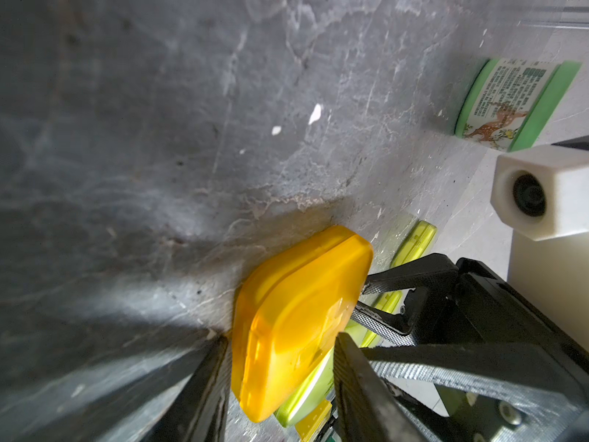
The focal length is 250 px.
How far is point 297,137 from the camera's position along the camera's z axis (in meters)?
0.073

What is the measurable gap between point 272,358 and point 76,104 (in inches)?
3.16

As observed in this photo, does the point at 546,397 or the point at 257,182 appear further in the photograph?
the point at 546,397

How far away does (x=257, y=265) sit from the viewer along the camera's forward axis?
0.288 feet

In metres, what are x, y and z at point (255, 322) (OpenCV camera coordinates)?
(-0.013, 0.030, 0.078)

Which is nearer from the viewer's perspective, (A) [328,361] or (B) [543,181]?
(B) [543,181]

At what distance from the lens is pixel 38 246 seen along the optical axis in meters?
0.038

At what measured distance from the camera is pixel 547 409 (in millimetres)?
99

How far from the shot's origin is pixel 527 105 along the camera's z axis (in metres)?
0.179

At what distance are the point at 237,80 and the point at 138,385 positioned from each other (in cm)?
8.2

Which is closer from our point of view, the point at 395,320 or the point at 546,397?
the point at 546,397

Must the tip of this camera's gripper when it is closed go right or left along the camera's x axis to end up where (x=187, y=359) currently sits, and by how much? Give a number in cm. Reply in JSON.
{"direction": "left", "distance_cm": 3.0}

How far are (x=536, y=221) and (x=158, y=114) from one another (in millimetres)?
139

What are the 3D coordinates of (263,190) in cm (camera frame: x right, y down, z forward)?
(-0.9, -0.9, 7.2)

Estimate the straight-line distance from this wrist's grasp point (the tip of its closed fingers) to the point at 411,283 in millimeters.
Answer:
101

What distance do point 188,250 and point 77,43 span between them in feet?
0.139

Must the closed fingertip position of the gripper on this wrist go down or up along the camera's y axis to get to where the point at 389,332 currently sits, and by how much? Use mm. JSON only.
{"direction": "down", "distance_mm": 22}

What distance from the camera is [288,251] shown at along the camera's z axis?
0.316 ft

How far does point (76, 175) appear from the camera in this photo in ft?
0.123

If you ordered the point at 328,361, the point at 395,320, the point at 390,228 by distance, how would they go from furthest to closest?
the point at 390,228 > the point at 395,320 > the point at 328,361

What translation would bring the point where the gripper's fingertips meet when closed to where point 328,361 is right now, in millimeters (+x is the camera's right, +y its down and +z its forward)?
(25, 31, 54)

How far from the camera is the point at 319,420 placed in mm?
260

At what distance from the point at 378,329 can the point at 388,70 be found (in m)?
0.146

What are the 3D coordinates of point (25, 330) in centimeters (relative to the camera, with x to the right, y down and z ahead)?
(-4.8, 1.8, 4.2)

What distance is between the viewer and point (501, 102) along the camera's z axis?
18.7 centimetres

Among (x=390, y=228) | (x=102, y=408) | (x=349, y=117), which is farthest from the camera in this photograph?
(x=390, y=228)

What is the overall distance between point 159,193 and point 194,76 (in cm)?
2.2
